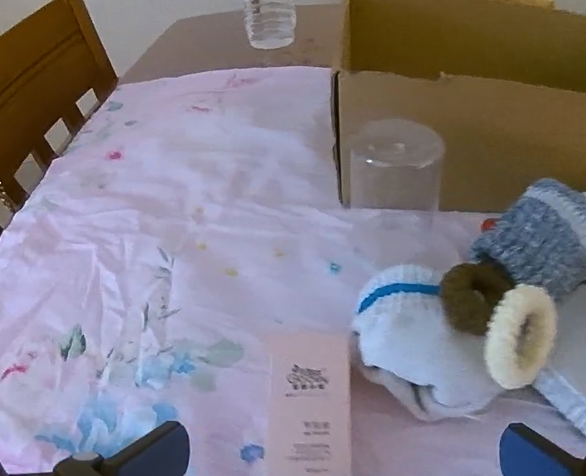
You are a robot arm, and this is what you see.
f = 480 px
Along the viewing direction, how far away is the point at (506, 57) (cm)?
Roughly 43.9 centimeters

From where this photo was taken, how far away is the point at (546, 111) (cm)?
Roughly 25.7 centimeters

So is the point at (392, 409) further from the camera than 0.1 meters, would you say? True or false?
True

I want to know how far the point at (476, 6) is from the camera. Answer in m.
Roughly 0.409 meters

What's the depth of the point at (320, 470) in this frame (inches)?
Roughly 7.1 inches

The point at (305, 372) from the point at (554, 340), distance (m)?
Roughly 0.123 meters

